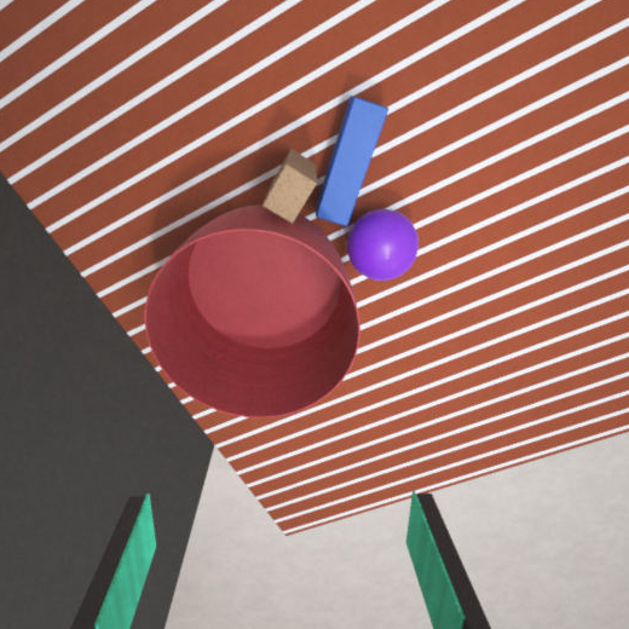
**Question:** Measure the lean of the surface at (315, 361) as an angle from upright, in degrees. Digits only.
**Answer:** 5

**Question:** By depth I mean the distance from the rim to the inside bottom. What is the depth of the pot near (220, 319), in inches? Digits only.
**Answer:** 4

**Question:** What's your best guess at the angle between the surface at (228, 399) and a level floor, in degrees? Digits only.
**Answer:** 89

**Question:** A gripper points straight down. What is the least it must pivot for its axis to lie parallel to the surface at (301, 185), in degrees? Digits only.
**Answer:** 90

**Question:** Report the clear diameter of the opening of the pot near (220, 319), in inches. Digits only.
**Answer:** 7

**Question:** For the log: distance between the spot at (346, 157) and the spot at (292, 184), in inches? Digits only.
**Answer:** 3

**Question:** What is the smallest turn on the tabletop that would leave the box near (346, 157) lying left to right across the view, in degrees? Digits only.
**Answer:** 73

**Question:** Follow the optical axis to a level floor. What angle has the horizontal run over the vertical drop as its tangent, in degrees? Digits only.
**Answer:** 27

